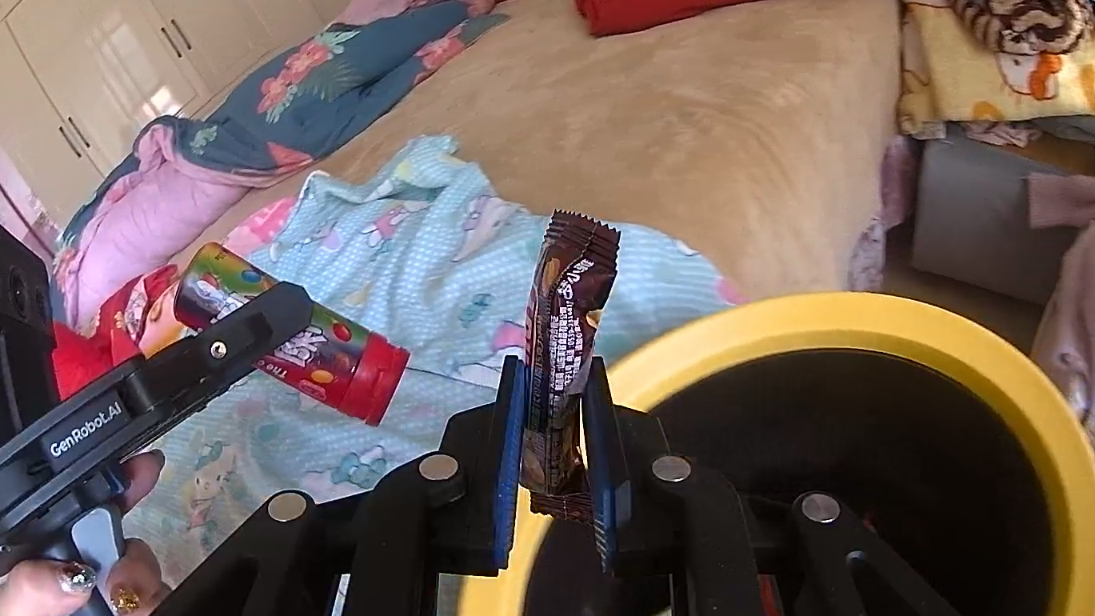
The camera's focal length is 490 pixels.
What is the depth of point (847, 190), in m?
0.441
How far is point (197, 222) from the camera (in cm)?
102.4
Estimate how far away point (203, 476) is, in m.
0.342
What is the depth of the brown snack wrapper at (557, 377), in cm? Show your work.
Actual span: about 6.9 cm
Endpoints: (539, 493), (583, 216)
Span in the image = sqrt((583 - 539)^2 + (493 - 216)^2) = 280 px
Depth = focal length * actual span / span in the image = 490 * 6.9 / 280 = 12.1 cm
